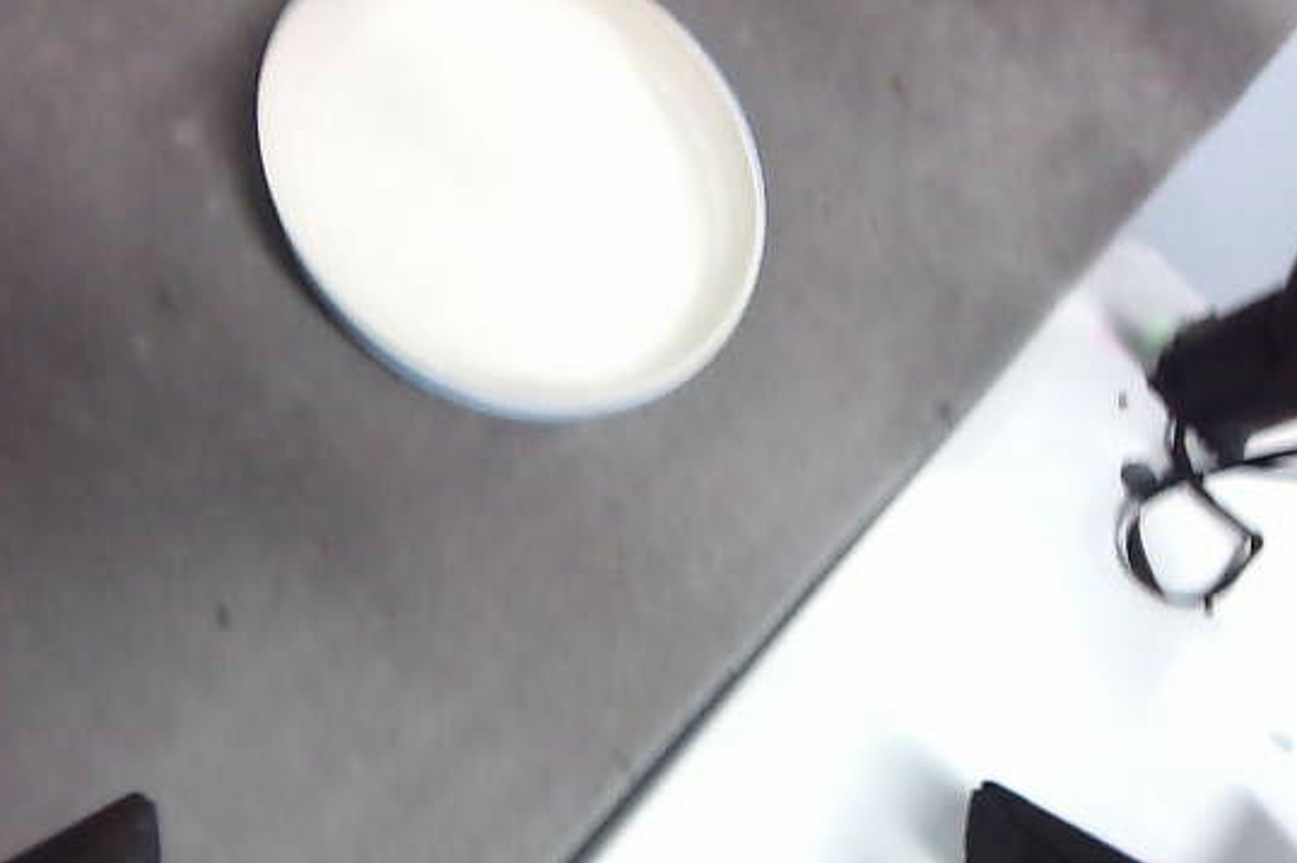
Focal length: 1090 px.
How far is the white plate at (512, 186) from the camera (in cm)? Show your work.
Real span ≈ 19.7 cm
Edges: (271, 197), (763, 197)
Span in pixels = 763 − 271 = 492 px
Depth = focal length × real span / span in pixels = 1090 × 19.7 / 492 = 43.6 cm
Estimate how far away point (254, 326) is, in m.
0.414
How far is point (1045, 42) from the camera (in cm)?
55.0
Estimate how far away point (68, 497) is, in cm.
38.5
